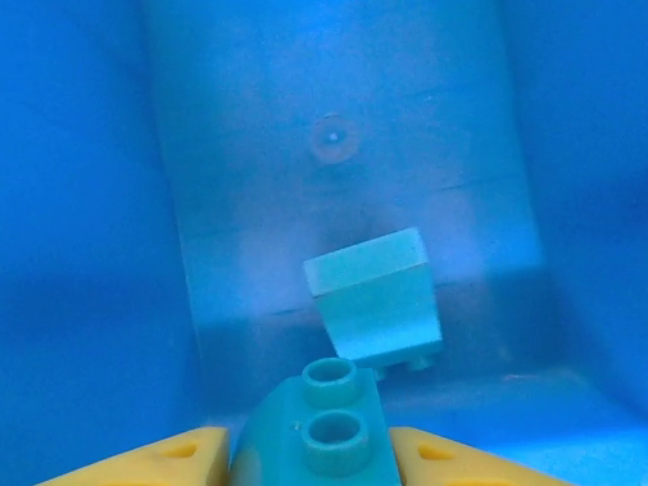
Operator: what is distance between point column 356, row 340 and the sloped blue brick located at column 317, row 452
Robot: 84 mm
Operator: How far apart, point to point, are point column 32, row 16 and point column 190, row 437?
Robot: 108 mm
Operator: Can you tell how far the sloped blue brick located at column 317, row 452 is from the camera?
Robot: 64 mm
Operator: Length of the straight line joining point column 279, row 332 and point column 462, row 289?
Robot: 66 mm
